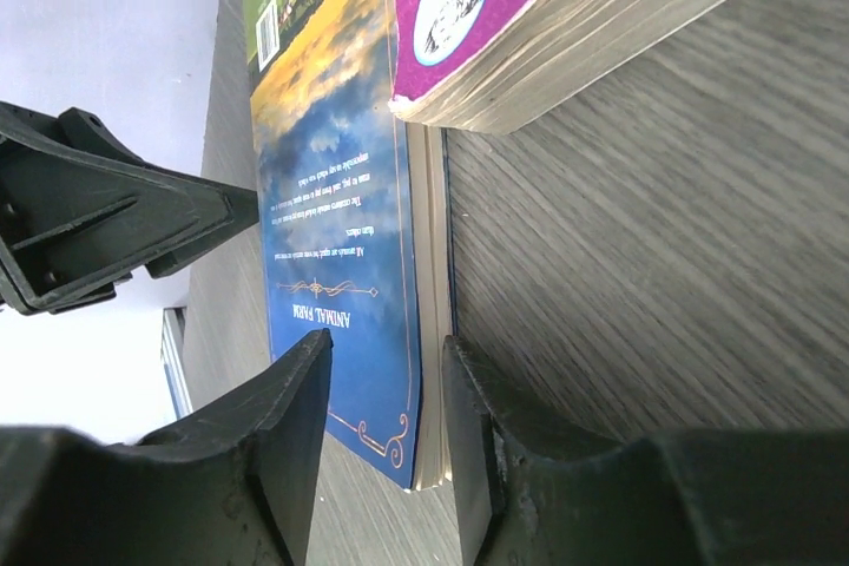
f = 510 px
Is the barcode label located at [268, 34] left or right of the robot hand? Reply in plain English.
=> Should be left.
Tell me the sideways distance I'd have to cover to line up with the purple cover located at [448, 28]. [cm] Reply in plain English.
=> Best guess: 1.4 cm right.
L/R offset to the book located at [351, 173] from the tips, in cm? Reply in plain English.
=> It's 1.2 cm left.
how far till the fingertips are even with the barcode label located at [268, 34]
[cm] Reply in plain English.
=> 15.8 cm ahead.
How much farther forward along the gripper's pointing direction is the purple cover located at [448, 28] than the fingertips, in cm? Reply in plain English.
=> Approximately 1.9 cm.
